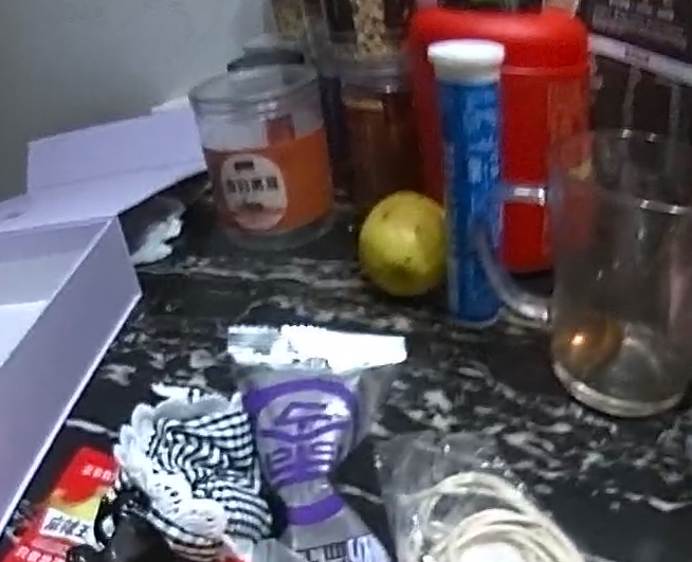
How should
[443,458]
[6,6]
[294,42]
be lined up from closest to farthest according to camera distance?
[443,458] → [294,42] → [6,6]

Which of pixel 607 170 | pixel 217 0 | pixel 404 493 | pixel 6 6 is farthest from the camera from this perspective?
pixel 6 6

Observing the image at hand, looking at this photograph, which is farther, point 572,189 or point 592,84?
point 592,84

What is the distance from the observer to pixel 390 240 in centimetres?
34.7

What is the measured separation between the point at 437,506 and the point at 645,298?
120mm

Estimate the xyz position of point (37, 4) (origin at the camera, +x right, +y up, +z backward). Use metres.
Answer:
(-0.326, 0.341, -0.644)

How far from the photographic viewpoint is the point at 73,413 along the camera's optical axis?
1.039ft

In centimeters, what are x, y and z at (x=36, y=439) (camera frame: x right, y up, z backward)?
(-15.2, -7.3, -28.8)

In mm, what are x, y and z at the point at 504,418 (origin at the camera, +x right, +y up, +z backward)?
(72, -59, -285)

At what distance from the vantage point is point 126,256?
39.3 centimetres

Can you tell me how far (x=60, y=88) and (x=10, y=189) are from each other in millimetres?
198

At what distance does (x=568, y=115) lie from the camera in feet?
1.098

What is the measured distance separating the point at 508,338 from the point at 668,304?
0.107 m

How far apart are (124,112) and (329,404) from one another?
588 millimetres

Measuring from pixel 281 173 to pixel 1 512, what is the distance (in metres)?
0.259

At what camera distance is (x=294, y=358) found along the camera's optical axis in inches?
9.48

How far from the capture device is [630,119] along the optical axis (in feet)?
1.121

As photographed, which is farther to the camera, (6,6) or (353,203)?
(6,6)

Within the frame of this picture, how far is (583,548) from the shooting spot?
22.2cm

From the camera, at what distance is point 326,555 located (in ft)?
0.626

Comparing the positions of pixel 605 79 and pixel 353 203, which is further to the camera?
pixel 353 203

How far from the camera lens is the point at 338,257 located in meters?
0.423

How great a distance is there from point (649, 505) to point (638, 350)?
6.5 centimetres
